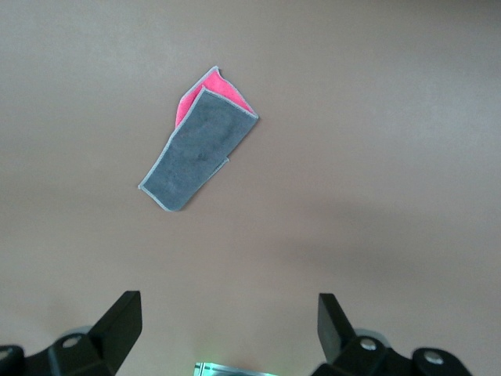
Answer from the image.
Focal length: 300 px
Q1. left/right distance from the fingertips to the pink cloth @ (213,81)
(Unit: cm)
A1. left 5.5

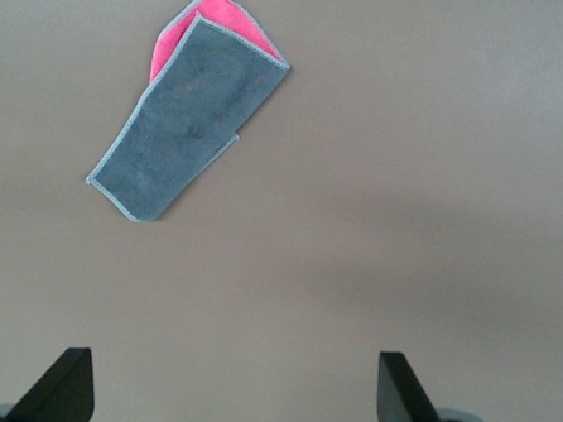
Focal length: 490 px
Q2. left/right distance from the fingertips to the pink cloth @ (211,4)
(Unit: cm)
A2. left 4.9

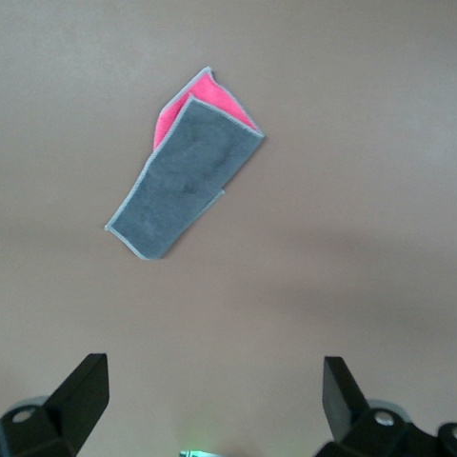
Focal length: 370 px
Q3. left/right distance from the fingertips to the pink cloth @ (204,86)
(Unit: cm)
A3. left 3.7

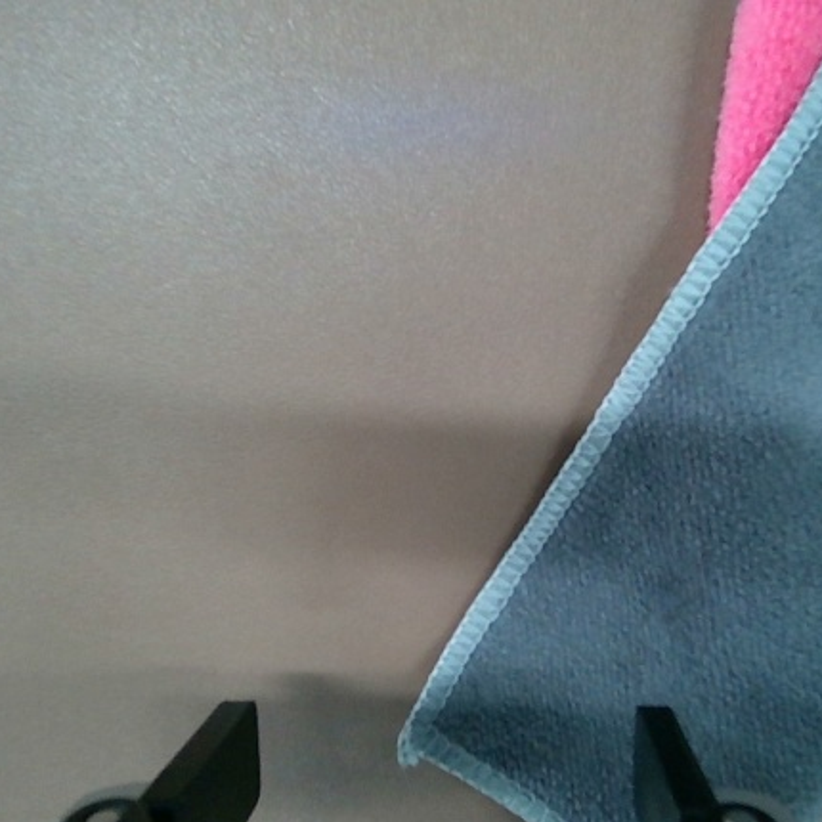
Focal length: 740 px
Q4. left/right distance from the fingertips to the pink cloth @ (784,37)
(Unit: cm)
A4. right 6.5

